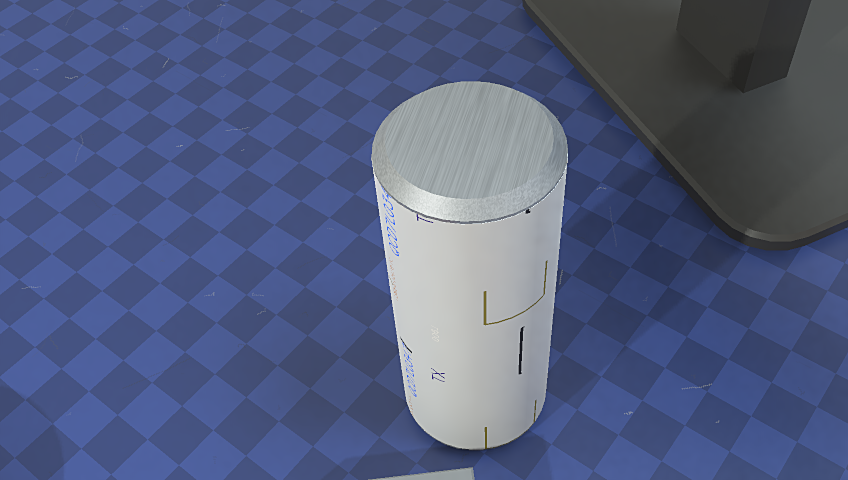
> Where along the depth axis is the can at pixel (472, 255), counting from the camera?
238 millimeters
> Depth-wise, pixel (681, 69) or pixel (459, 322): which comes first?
Pixel (459, 322)
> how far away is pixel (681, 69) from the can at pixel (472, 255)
248 millimeters
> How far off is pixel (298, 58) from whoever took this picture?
478 millimeters
